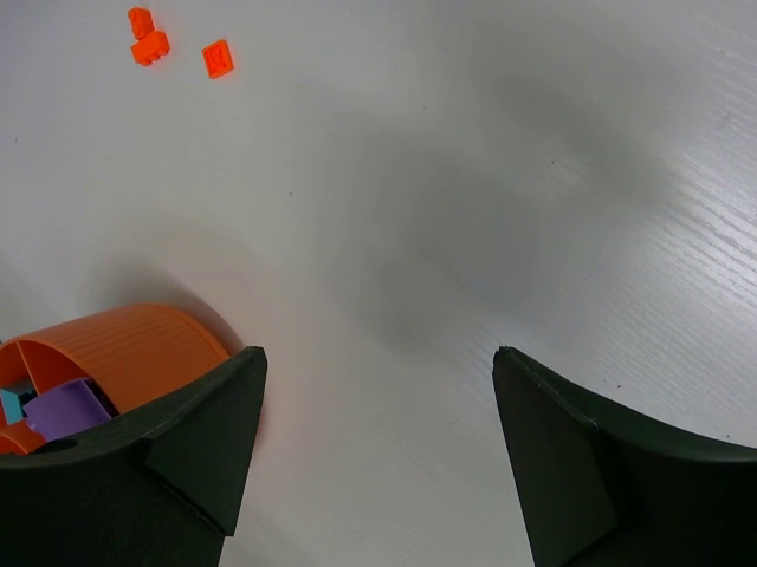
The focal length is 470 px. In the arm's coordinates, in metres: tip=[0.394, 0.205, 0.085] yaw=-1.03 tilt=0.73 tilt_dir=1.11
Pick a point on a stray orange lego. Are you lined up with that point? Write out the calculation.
Stray orange lego: pixel (217, 56)
Going straight down, the gripper lands at: (465, 286)
Offset right in the image ≈ -0.148 m
Offset up in the image ≈ 0.121 m
Image right, in the arm's axes = (cos(yaw), sin(yaw)) = (cos(-1.03), sin(-1.03)) = (0.515, -0.857)
Image up, in the arm's axes = (-sin(yaw), cos(yaw)) = (0.857, 0.515)
Move = offset right * image right + offset up * image up = -0.148 * (0.515, -0.857) + 0.121 * (0.857, 0.515) = (0.027, 0.189) m
Target = tip + move = (0.394, 0.205) + (0.027, 0.189) = (0.421, 0.394) m
Length of the move = sqrt(0.027^2 + 0.189^2) = 0.191 m
Lined up (within 0.02 m)? 0.191 >= 0.02, so no
